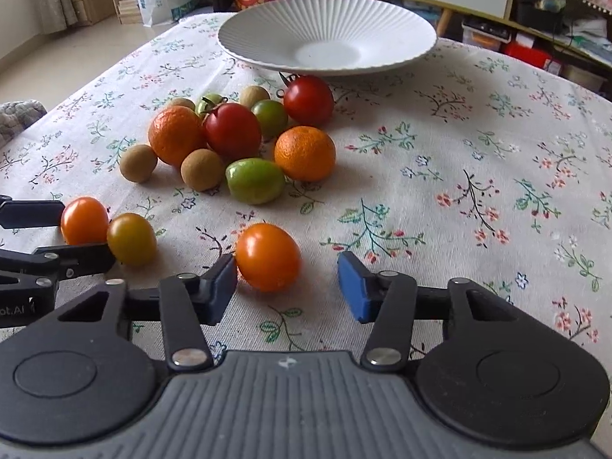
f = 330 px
Does the white ribbed plate near (309, 34) need to move down or up in the image so that it reaches the brown fruit near (137, 164)? Return JSON.

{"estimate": "down"}

On the image's horizontal axis, does the red tomato near (233, 132) fall left or right of the brown fruit near (137, 164)? Return JSON.

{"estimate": "right"}

Is the 0.05 metres opening of the gripper too small for the green fruit near (255, 182)? Return JSON.

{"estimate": false}

In the photo, is the green fruit near (255, 182) further right or further left than the brown fruit near (137, 164)? Return JSON.

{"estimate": "right"}

